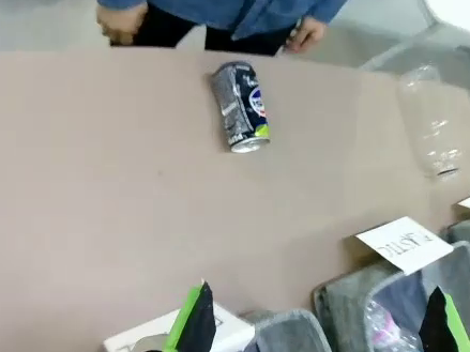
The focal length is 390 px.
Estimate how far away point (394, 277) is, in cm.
47.8
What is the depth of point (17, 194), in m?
0.34
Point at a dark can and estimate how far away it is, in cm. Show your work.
Position in the image: (242, 106)
Endpoints: (220, 111), (263, 102)
Size in pixels = sqrt((263 - 220)^2 + (111 - 102)^2) = 44 px
Real size: about 5.7 cm
Depth = focal length * real size / size in pixels = 390 * 5.7 / 44 = 50.5 cm
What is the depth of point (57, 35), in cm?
112.5
